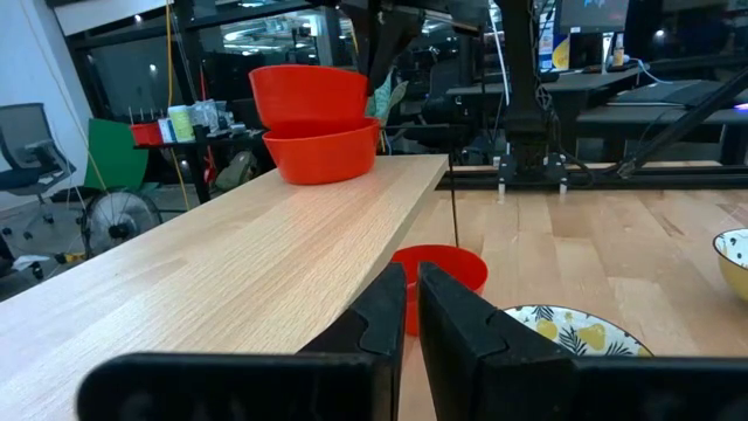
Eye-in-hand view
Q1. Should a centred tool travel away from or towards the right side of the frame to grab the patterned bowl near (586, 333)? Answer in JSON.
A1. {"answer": "towards"}

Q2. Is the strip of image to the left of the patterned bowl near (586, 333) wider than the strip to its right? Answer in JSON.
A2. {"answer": "yes"}

